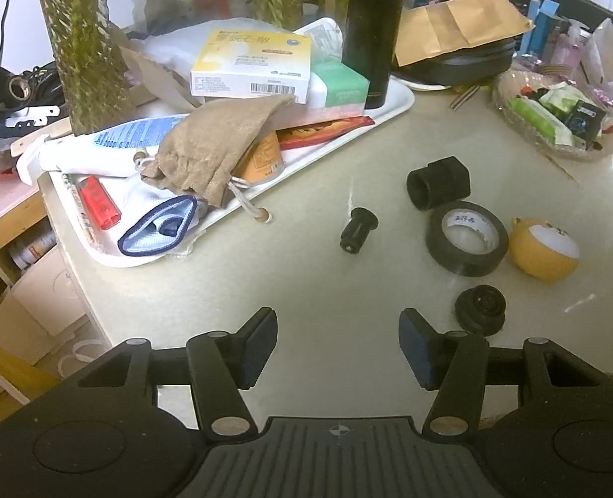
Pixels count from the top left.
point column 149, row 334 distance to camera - 0.248 metres
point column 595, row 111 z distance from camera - 0.383 metres
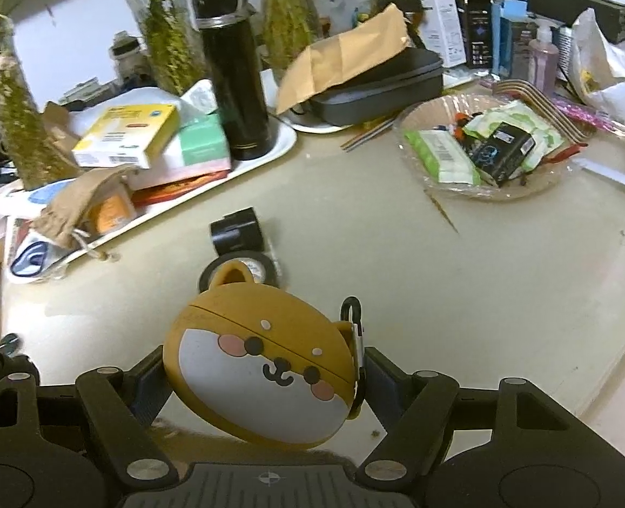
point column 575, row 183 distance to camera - 0.427 metres
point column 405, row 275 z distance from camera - 0.366 metres
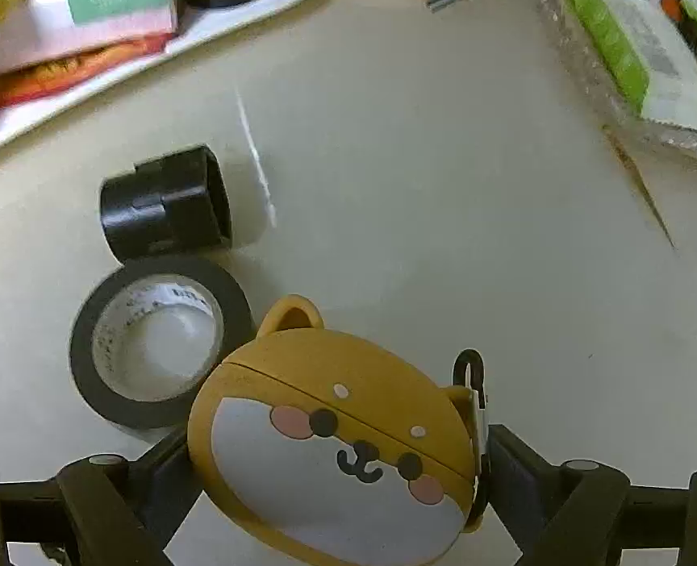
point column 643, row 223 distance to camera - 0.253 metres
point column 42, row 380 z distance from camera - 0.228 metres
